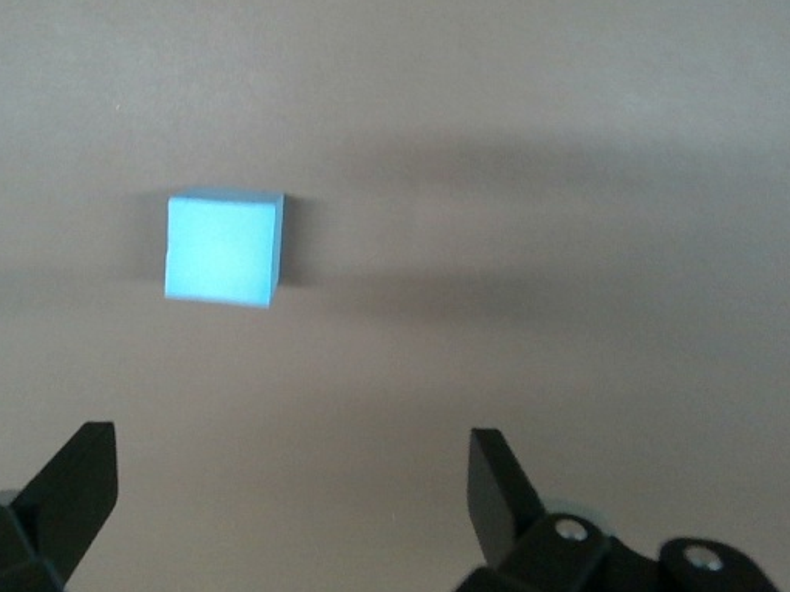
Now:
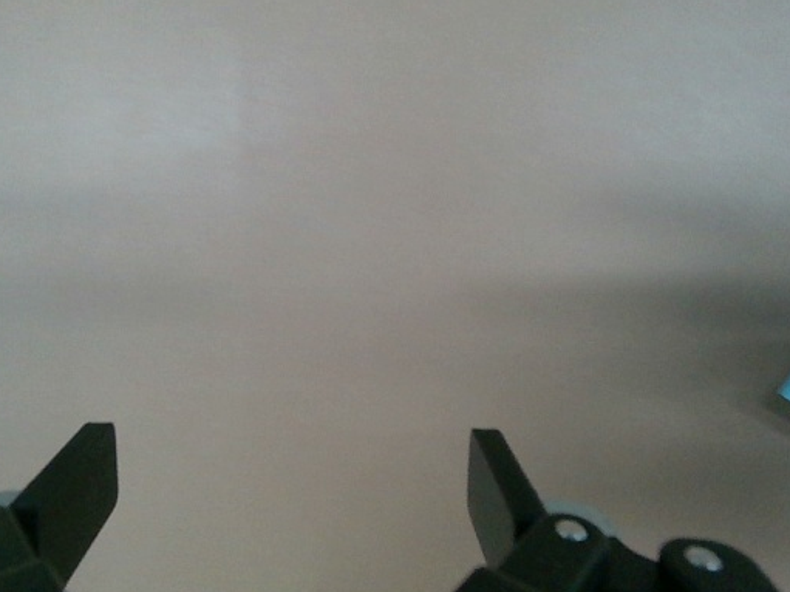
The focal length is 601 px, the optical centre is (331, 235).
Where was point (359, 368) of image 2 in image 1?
[604, 444]
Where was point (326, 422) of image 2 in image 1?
hidden
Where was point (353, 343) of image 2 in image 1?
[600, 414]
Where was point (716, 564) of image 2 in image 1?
on the gripper
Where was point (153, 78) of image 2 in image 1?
[357, 46]
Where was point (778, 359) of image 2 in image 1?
out of view
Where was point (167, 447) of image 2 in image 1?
[331, 550]
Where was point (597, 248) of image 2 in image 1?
out of view
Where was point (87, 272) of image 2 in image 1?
[232, 320]
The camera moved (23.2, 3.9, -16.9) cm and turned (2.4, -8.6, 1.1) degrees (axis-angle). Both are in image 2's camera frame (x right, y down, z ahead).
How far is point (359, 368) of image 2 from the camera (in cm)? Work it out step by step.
In image 1: (604, 444)
Lens distortion: small
Without the rotation = (604, 444) rotated by (-2.4, 8.6, -1.1) degrees = (732, 486)
Disparity in x = 732 - 359 = 373 px
Pixels from centre = 732 - 331 = 401 px
Depth = (focal length * move right - pixels from centre * move ahead) / disparity = (601 * 23.2 - 401 * (-16.9)) / 373 = (13943.2 - (-6776.9)) / 373 = 20720.1 / 373 = 55.5 cm
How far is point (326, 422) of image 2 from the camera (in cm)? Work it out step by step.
In image 1: hidden, so can't triangulate
Depth by eye: about 56.4 cm
